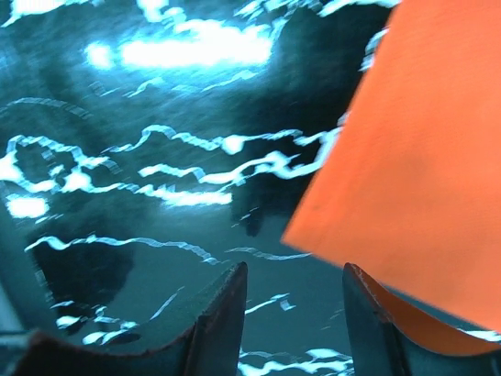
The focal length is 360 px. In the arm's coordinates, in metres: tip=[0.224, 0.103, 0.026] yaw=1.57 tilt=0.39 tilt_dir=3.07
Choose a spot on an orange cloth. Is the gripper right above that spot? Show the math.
Orange cloth: pixel (450, 190)
Spot straight below the gripper: (292, 247)
Offset right in the image ≈ 0.066 m
Offset up in the image ≈ 0.029 m
Image right, in the arm's axes = (cos(yaw), sin(yaw)) = (cos(1.57), sin(1.57)) = (0.001, 1.000)
Image up, in the arm's axes = (-sin(yaw), cos(yaw)) = (-1.000, 0.001)
Move = offset right × image right + offset up × image up = 0.066 × (0.001, 1.000) + 0.029 × (-1.000, 0.001) = (-0.029, 0.066) m
Target = tip + move = (0.224, 0.103) + (-0.029, 0.066) = (0.195, 0.169) m
Length of the move = √((-0.029)² + 0.066²) = 0.072 m
Lined up (within 0.02 m)? 0.072 ≥ 0.02, so no
